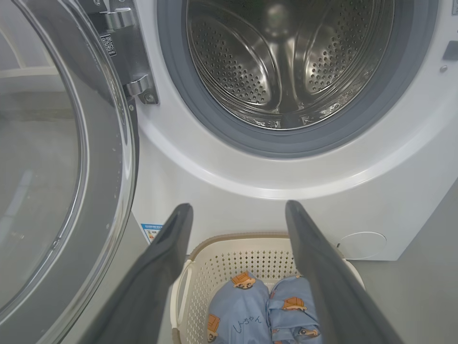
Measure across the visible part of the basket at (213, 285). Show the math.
Real size ≈ 24.0 cm
Edges: (170, 318), (282, 233)
Size in the image = √((282 - 170)² + (318 - 233)²) = 141 px
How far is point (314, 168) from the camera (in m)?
0.40
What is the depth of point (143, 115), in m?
0.34
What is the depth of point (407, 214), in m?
0.43
